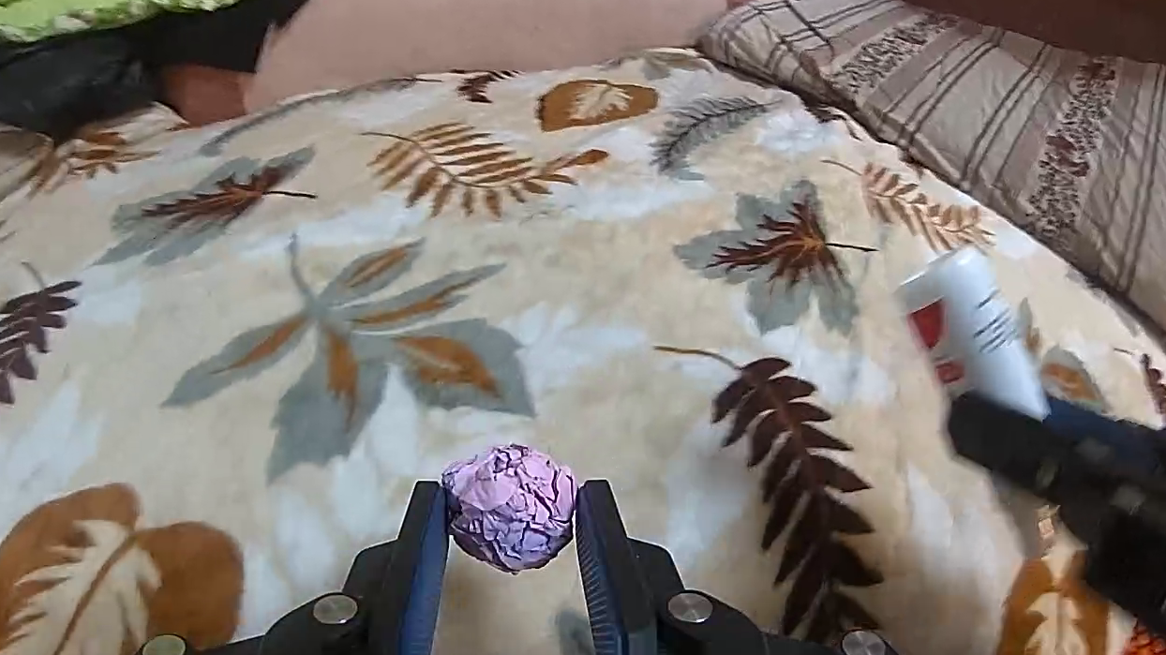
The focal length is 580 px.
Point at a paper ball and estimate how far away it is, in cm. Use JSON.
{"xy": [514, 497], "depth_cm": 10.9}
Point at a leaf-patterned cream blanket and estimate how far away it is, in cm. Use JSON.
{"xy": [118, 387], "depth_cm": 21.7}
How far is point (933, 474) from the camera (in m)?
0.195
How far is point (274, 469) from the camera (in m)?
0.195
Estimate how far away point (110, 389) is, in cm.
21.5
